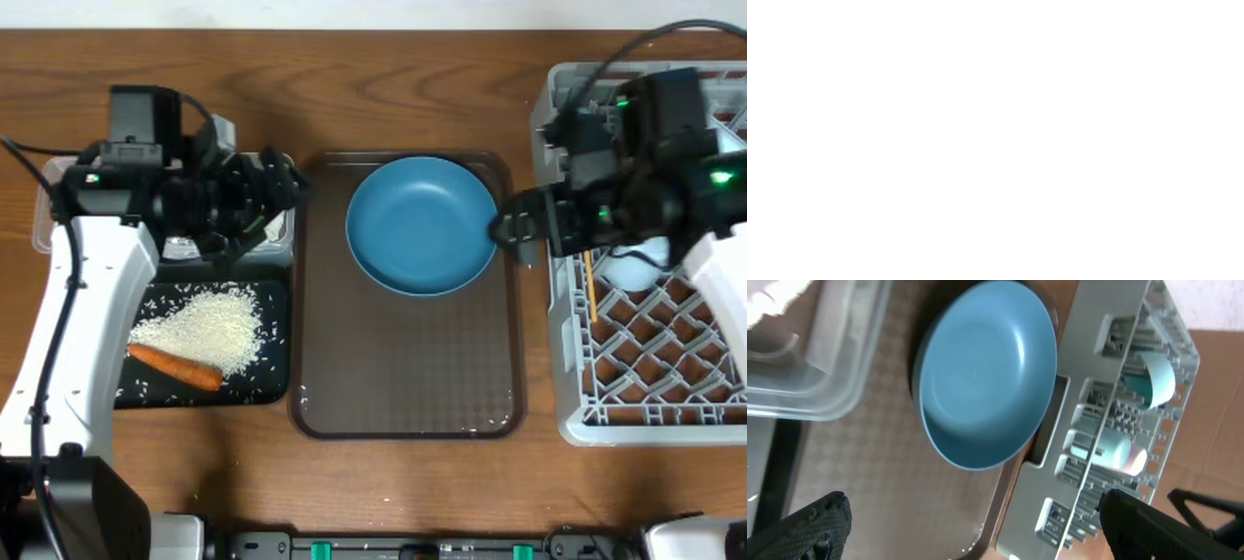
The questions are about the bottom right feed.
### How far forward until the jaws are level with the crumpled white wad at [757, 290] (cm)? Format: JSON
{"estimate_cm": 8.1}

### How far do the fingertips need to slide left or right to match up with the crumpled white wad at [757, 290] (cm)? Format: JSON Count right as positive.
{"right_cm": -11.0}

